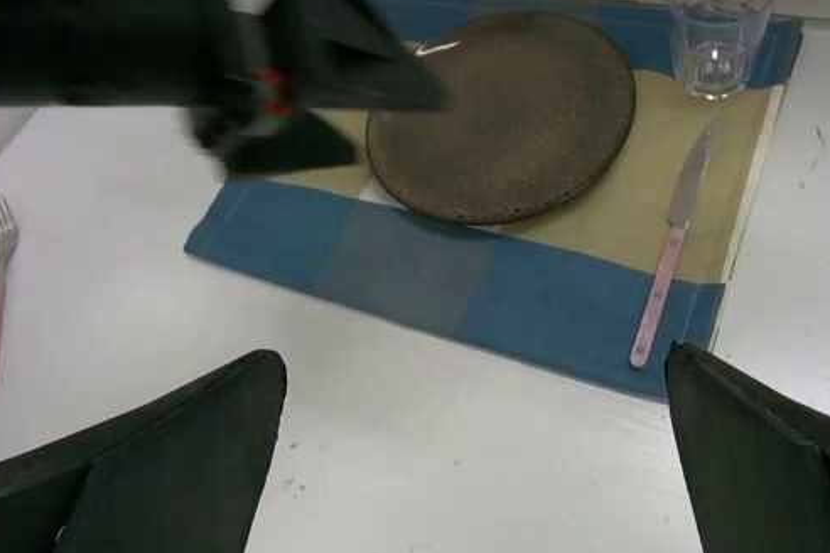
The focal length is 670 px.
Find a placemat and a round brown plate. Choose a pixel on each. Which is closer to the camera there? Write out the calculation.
Placemat: at (545, 290), depth ≈ 51.2 cm
Round brown plate: at (540, 88), depth ≈ 60.4 cm
Depths: 51.2 < 60.4
Closer: placemat
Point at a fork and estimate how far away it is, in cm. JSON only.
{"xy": [5, 226], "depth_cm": 68.9}
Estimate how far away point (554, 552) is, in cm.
42.5
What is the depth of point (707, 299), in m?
0.480
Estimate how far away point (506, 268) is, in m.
0.528
